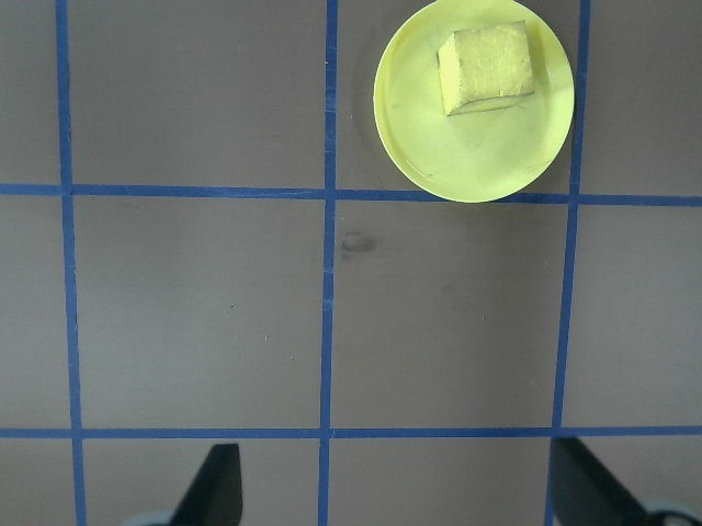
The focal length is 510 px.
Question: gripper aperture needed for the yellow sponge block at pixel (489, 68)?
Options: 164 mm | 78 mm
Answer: 78 mm

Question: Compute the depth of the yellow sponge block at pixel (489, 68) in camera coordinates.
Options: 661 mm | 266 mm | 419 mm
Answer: 419 mm

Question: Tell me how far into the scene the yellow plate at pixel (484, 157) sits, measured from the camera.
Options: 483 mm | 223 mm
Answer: 483 mm

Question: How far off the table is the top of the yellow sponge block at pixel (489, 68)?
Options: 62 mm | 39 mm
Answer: 62 mm

